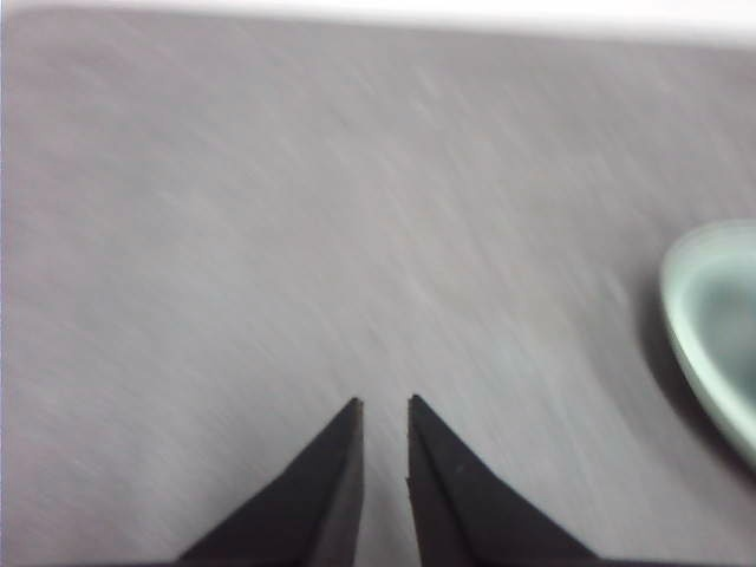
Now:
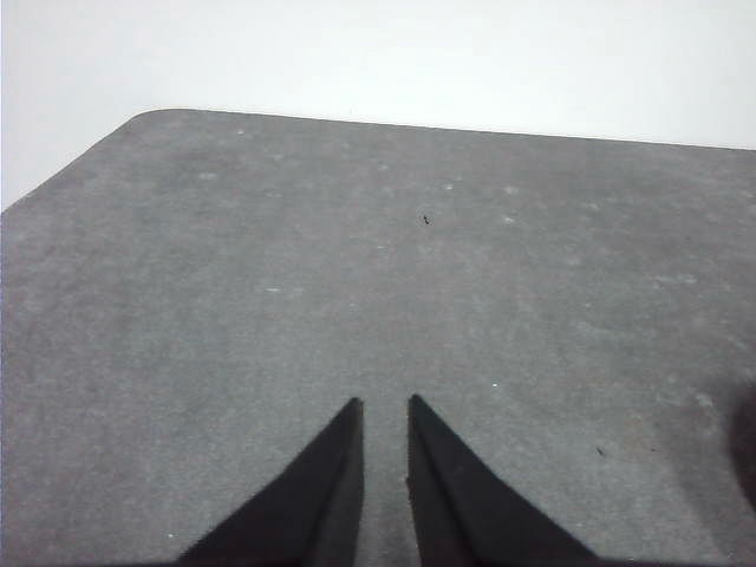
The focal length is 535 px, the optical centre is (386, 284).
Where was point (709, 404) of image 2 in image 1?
[620, 290]
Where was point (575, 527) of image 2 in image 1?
[492, 418]
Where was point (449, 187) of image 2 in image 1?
[363, 81]
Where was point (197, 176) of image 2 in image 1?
[71, 76]
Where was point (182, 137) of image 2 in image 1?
[51, 31]
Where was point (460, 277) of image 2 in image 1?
[376, 177]
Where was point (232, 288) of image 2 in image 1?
[119, 202]
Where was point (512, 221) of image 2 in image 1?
[429, 116]
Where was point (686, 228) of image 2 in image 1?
[603, 118]
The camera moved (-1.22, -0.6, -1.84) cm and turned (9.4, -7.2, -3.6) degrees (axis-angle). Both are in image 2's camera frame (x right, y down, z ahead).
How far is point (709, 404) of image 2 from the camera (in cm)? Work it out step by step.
Match in image 1: (620, 290)
Lens distortion: small
Corrected for the turn = (620, 290) rotated by (-9.4, 7.2, 3.6) degrees = (707, 401)
Shift in y = 401 - 404 = -3 px, too small to triangulate
Depth by eye ≈ 30.6 cm
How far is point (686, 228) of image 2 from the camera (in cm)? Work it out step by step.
Match in image 1: (603, 118)
Lens distortion: small
Corrected for the turn = (603, 118) rotated by (-9.4, 7.2, 3.6) degrees = (684, 219)
Shift in y = 219 - 228 = -9 px, too small to triangulate
Depth by eye ≈ 50.7 cm
